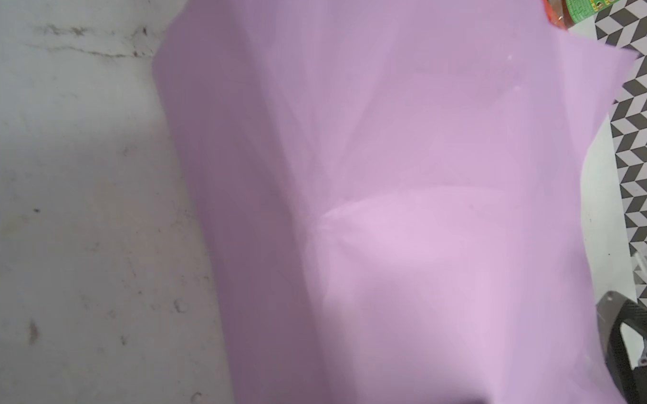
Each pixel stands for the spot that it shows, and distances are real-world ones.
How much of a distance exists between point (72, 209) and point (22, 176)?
0.043ft

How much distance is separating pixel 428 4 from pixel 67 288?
0.120m

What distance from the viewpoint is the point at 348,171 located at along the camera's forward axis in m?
0.063

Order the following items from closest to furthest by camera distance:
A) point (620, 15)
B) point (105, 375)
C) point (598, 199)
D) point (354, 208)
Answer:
point (354, 208), point (105, 375), point (598, 199), point (620, 15)

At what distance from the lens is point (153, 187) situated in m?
0.117

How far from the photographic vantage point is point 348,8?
0.066 m

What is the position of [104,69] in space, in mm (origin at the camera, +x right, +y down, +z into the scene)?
(-68, -38, 117)

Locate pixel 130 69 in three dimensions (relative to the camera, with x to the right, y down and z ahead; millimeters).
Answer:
(-63, -40, 121)

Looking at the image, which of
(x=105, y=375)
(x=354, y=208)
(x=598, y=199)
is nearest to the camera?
(x=354, y=208)

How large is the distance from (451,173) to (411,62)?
0.079 ft

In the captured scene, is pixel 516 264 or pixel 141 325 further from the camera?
pixel 141 325

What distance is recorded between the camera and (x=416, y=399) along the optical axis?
0.070m

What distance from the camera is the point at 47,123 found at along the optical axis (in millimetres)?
107

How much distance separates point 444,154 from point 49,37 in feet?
0.392

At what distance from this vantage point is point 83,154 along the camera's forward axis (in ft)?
0.360

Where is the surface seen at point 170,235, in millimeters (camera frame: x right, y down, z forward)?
(-51, 12, 117)

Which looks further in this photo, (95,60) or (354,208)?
(95,60)

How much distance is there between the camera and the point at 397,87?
68 millimetres

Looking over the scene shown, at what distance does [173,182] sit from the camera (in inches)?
4.75

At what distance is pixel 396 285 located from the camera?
67mm

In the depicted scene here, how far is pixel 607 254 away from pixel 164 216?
0.545m

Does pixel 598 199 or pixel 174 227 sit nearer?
pixel 174 227

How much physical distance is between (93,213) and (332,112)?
0.284ft
